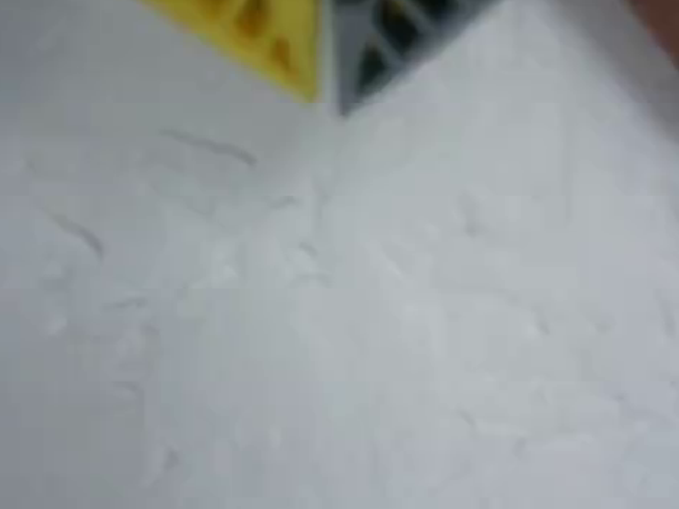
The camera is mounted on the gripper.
What depth would a depth sensor at the camera report for the spot at pixel [232, 319]? Use mm.
around 134 mm

What is the distance between the camera and the spot at pixel [110, 356]? Use mm.
around 130 mm

In this picture, how far from the camera is the spot at pixel [479, 298]? Use mm.
around 141 mm

Estimate how far from the lens the spot at pixel [433, 312] is. Use mm.
around 140 mm

